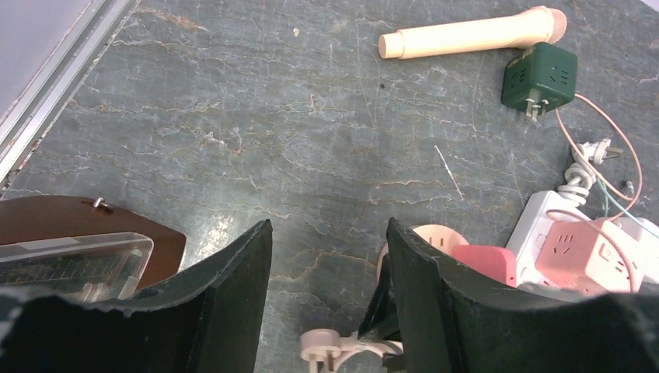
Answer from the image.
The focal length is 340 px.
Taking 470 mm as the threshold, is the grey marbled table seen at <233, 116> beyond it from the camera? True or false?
false

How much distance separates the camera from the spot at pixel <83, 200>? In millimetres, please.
276 mm

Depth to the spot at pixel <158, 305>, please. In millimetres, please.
60 mm

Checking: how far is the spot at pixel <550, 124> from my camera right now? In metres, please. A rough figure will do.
0.43 m

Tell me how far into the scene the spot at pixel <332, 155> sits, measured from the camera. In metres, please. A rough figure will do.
0.36 m

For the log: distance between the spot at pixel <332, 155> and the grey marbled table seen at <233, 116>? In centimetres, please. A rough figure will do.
11 cm

